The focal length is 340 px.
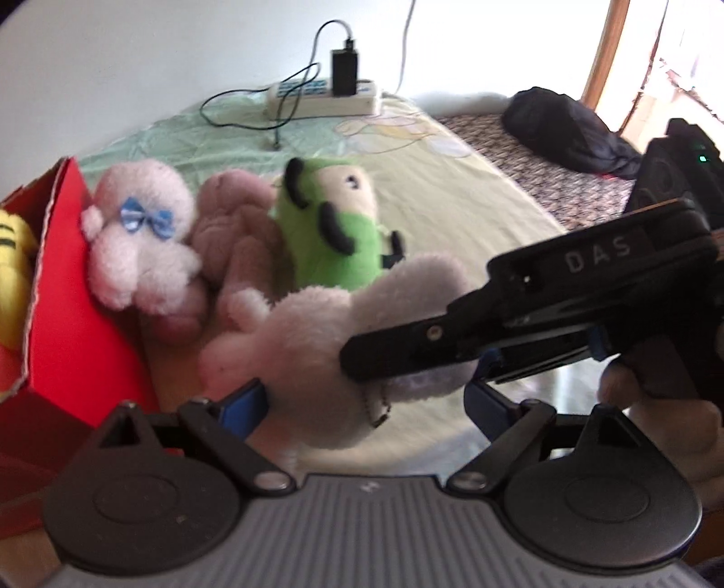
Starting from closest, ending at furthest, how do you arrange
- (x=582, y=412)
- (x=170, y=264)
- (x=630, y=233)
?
1. (x=630, y=233)
2. (x=170, y=264)
3. (x=582, y=412)

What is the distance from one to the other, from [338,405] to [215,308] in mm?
154

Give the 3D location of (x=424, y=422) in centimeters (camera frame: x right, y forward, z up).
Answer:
(3.1, 19.5, -7.4)

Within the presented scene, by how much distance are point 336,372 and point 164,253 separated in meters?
0.138

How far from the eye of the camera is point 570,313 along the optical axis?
86 mm

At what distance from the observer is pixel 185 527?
4.1 centimetres

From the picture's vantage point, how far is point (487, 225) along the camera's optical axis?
0.305 metres

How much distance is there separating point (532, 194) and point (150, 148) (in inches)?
26.13

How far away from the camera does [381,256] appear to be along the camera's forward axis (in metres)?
0.227

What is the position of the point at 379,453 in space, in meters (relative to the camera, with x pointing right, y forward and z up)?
(0.003, 0.182, -0.089)

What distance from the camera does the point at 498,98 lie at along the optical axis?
0.777 metres

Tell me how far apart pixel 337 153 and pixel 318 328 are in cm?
30.1

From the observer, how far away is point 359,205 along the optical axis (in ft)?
0.711

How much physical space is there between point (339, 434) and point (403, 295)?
0.062m

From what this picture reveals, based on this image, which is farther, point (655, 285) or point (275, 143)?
point (275, 143)

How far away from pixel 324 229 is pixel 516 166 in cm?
60.4

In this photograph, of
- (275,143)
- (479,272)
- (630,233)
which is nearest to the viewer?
(630,233)

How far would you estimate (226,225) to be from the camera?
0.227 metres

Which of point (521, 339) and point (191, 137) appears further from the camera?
point (191, 137)

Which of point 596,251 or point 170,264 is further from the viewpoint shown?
point 170,264

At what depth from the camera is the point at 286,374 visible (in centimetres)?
12.7

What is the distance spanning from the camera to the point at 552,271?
0.257ft

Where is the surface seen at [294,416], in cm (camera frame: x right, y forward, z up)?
(-3.2, 12.9, -4.7)
